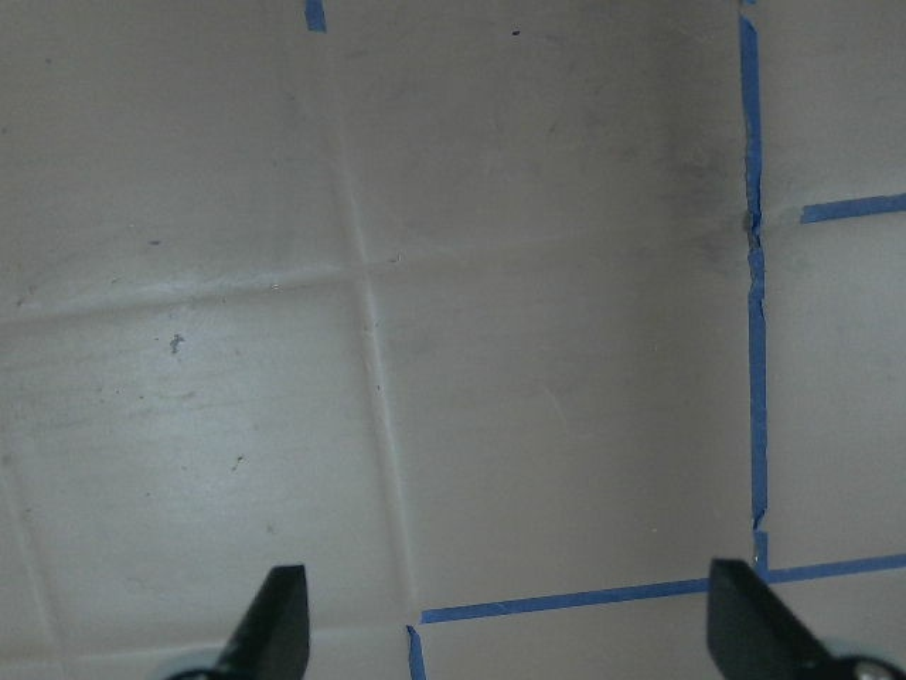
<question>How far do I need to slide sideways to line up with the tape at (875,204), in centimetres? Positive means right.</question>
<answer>23.7</answer>
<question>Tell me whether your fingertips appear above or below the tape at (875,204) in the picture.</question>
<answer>below</answer>
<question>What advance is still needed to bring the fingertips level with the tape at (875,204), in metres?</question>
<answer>0.245</answer>
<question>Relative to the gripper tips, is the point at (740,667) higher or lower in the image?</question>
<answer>lower</answer>
